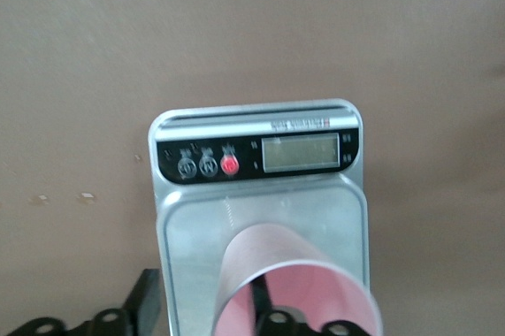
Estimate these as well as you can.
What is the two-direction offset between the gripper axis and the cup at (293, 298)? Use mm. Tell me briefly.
It's 55 millimetres to the right and 33 millimetres down.
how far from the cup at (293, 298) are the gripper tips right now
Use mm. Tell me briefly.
It's 86 millimetres.
